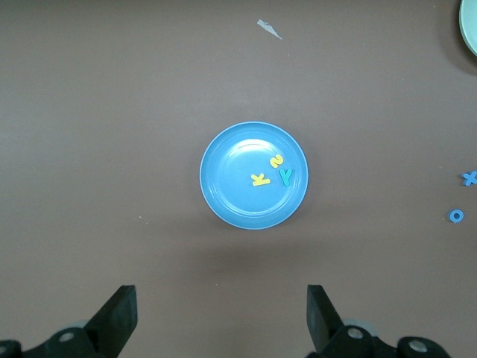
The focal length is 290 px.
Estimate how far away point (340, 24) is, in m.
0.52
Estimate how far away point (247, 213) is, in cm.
54.6
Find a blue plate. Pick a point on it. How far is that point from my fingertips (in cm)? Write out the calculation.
Where the fingertips would meet: pixel (222, 291), depth ≈ 16.4 cm
Blue plate: pixel (254, 168), depth ≈ 54.3 cm
Ahead = object depth - fingertip depth = 54.3 - 16.4 = 37.9 cm
Right of the fingertips ≈ 3.6 cm
Down from the fingertips ≈ -8.9 cm
Distance = √(ahead² + right² + down²) = √(37.9² + 3.6² + (-8.9)²) = 39.1 cm
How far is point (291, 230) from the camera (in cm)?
55.8
